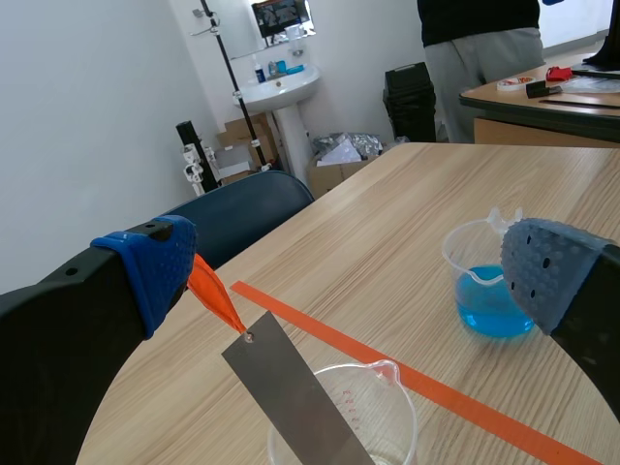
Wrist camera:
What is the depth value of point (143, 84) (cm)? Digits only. 172.9
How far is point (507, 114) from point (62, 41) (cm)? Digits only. 144.6
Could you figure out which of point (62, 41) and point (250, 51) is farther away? point (250, 51)
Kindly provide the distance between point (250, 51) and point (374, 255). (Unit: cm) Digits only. 234.1
